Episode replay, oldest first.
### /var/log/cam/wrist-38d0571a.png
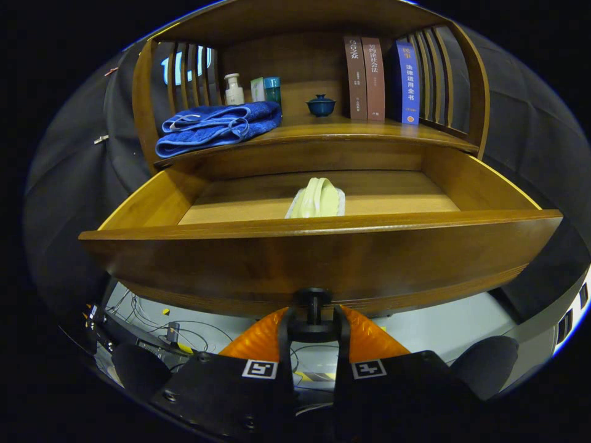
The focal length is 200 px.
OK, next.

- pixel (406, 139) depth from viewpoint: 8.5 in
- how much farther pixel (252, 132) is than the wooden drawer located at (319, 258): 5.4 in
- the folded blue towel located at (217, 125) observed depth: 9.3 in
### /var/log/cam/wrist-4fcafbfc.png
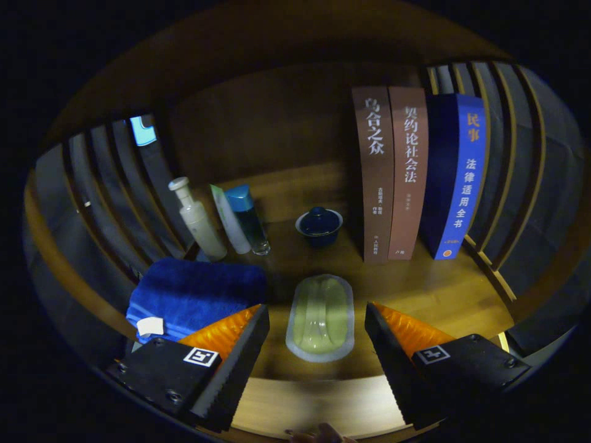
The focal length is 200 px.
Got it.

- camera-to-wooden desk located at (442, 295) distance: 7.6 in
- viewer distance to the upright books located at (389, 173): 7.6 in
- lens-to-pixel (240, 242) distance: 13.8 in
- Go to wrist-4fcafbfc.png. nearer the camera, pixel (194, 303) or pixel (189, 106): Pixel (194, 303)
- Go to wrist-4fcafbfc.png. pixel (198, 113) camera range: 12.2 in
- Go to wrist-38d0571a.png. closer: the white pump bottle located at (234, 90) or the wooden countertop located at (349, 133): The wooden countertop
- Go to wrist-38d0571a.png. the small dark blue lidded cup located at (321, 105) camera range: 15.2 in
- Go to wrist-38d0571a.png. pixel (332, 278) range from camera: 4.8 in
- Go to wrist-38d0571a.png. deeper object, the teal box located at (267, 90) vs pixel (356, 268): The teal box located at (267, 90)
